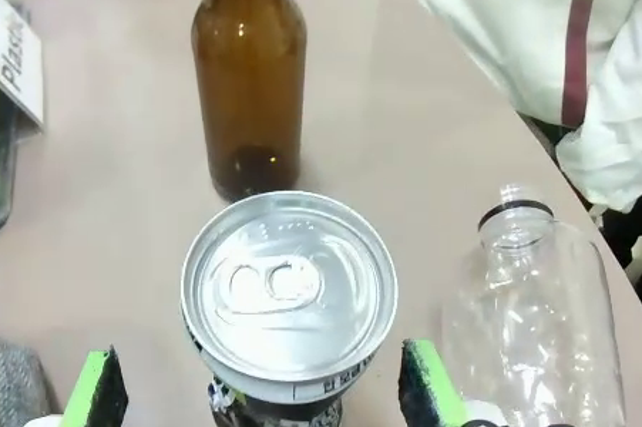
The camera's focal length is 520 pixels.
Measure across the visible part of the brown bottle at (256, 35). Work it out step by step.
True size ≈ 5.1 cm
Edge pixels: (192, 35), (305, 35)
Size in pixels = 305 - 192 = 113 px
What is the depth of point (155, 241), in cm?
29.3
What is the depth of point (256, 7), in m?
0.20
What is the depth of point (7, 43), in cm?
33.2
